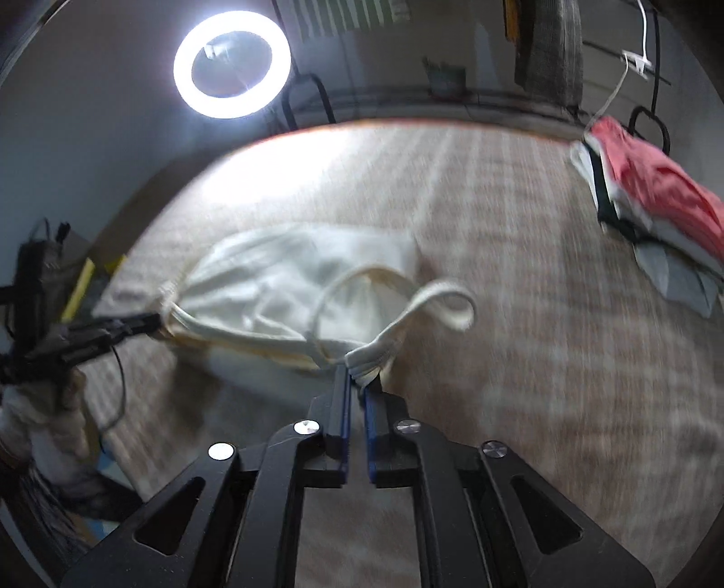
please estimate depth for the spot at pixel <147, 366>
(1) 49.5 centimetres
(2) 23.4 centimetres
2

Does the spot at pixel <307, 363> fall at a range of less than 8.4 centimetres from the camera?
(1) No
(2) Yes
1

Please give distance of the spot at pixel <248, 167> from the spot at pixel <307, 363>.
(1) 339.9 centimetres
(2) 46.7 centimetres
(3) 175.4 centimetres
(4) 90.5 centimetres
2

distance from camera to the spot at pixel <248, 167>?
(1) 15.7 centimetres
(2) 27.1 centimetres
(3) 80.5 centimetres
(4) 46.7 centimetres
4

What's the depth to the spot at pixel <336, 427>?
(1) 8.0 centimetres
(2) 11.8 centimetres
1

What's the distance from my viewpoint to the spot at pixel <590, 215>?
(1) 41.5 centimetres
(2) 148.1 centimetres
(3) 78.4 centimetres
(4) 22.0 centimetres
4

